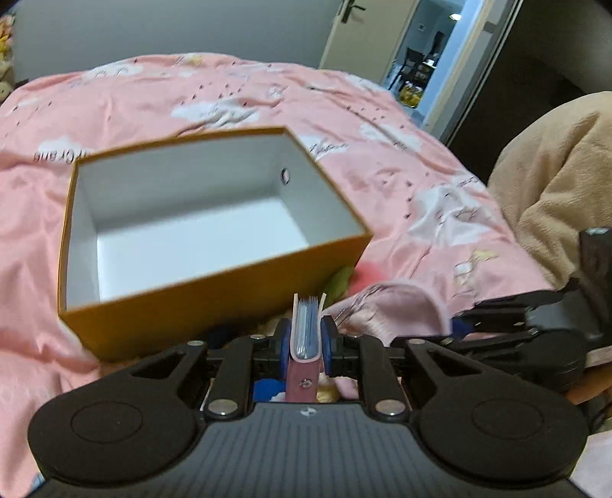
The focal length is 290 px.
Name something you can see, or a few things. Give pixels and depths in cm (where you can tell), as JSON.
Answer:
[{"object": "beige fleece sleeve", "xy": [554, 184]}, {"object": "open doorway", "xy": [432, 57]}, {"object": "white door", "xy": [367, 30], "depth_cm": 171.5}]

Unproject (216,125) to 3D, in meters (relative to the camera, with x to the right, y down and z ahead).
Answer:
(-0.202, -0.291, 0.568)

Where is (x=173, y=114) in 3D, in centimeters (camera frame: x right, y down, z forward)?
(-30.0, -31.5, 53.1)

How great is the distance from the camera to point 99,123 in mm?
422

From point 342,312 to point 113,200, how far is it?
33.2 cm

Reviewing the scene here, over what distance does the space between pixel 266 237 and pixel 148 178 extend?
0.187m

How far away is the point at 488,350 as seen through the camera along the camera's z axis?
0.471ft

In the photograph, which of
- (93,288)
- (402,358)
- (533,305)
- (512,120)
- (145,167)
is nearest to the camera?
(402,358)

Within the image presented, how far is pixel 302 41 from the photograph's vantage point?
1718 mm

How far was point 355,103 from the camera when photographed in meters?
0.878

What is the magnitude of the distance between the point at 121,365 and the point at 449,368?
29.6cm

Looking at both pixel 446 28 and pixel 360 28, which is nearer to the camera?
pixel 360 28

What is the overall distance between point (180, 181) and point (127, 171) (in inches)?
3.17

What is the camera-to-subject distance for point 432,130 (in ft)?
6.764

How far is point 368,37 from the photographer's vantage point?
1776 millimetres

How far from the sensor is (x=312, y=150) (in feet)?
2.007

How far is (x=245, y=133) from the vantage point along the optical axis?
357mm

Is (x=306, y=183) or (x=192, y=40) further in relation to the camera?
(x=192, y=40)
